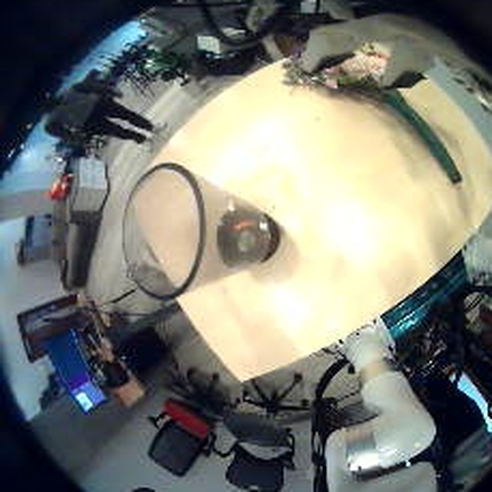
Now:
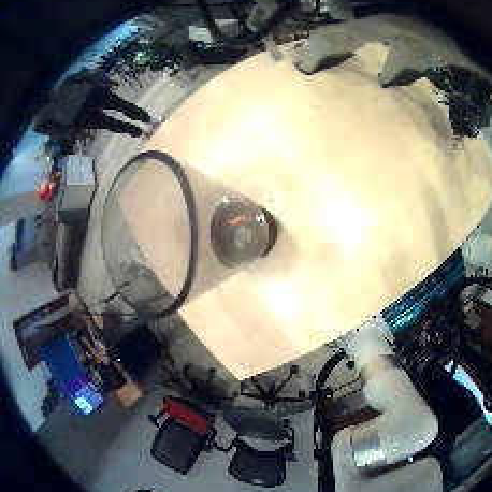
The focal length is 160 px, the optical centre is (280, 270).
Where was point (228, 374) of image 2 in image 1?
[231, 378]
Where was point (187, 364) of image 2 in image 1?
[191, 368]
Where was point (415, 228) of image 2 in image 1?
[415, 235]
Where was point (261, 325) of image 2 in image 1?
[263, 327]
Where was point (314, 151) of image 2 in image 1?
[316, 161]
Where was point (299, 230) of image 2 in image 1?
[302, 237]
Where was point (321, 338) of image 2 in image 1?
[320, 339]
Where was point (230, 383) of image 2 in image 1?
[233, 389]
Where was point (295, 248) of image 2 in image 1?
[297, 254]
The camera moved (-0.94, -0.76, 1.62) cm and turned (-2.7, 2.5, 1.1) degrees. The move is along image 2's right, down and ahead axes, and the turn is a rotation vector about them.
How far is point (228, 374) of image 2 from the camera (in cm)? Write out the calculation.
Match in image 1: (231, 378)
Lens distortion: too large to triangulate
Depth by eye ≈ 137.0 cm
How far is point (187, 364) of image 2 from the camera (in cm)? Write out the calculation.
Match in image 1: (191, 368)
Lens distortion: too large to triangulate
Depth by eye ≈ 142.7 cm
